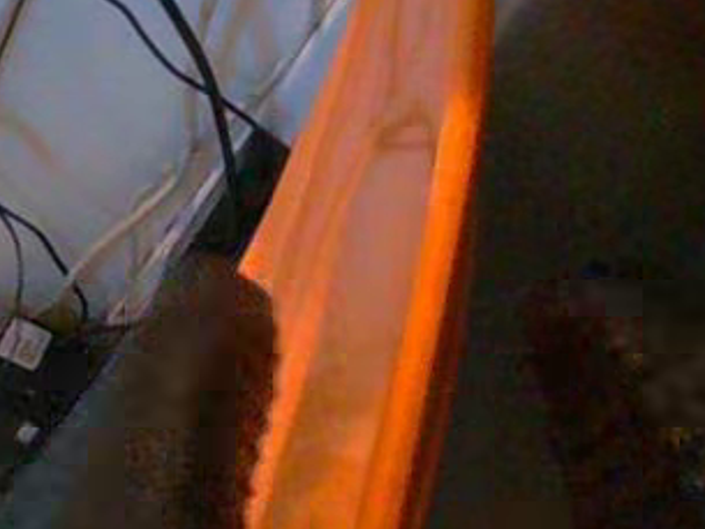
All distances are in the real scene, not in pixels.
For the log: distance between pixel (165, 95) and pixel (84, 88)?
about 5.5 cm
What distance separates pixel (650, 98) from the camera?
about 39.0 cm
Can you tell if pixel (146, 456) is more than 3 cm away from the camera? Return a boolean.
true
How far does the camera sit from pixel (701, 188)?
about 39.9 cm
Pixel (562, 21) further away than pixel (84, 88)? Return a boolean.
false
What distance separates pixel (165, 95) from the camera?
about 58.3 cm
